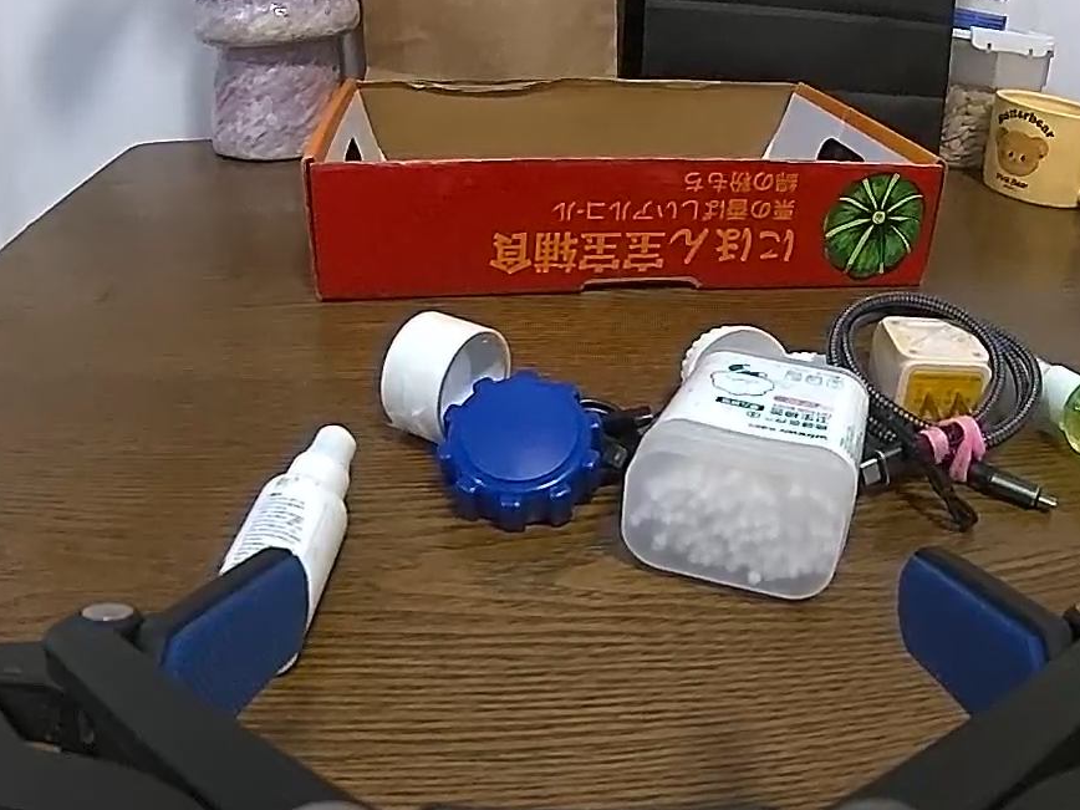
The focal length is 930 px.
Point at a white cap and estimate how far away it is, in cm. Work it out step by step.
Pixel: (438, 368)
Edges: (387, 417), (479, 325)
Size in the image = sqrt((479 - 387)^2 + (417 - 325)^2) = 130 px
True size: about 4.7 cm
Depth = focal length * true size / size in the image = 930 * 4.7 / 130 = 33.6 cm
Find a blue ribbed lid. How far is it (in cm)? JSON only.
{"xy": [521, 449], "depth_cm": 29.0}
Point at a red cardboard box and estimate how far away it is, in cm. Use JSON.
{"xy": [625, 244], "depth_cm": 45.9}
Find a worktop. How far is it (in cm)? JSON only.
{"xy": [27, 368], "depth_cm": 36.8}
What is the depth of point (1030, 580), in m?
0.27
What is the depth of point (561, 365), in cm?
39.9
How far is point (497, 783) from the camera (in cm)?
20.1
